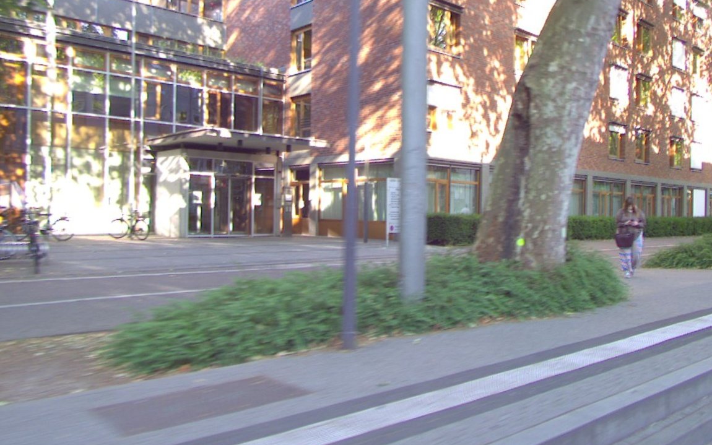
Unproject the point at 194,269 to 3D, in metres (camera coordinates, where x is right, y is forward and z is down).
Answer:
(-3.38, 12.71, 0.94)

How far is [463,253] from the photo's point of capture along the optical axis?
341 inches

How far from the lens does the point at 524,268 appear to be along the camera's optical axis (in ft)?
25.1

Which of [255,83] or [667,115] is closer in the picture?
[255,83]

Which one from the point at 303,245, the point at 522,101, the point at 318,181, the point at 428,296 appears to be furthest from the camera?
the point at 318,181

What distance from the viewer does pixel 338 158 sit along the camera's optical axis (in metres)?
25.7

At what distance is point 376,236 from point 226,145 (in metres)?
6.89

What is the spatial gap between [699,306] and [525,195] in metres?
2.43

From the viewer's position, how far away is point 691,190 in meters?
40.4

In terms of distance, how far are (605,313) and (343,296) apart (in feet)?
10.1

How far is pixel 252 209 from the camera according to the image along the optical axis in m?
30.5

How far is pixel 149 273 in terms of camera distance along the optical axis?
38.8ft

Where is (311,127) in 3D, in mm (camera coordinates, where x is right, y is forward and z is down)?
(-1965, 26950, -4049)

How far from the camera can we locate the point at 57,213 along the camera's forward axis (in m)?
19.2

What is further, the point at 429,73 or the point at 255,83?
the point at 255,83

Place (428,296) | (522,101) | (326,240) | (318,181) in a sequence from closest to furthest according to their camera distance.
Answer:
(428,296) < (522,101) < (326,240) < (318,181)

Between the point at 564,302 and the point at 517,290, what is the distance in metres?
0.62

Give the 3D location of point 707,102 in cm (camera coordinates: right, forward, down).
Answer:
(2384, 4225, -786)

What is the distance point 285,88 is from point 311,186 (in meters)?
4.91

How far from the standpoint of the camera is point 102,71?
22870mm

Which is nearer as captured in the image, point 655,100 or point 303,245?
point 303,245

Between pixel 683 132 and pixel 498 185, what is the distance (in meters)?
36.8

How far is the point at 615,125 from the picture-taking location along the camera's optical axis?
33.4 metres
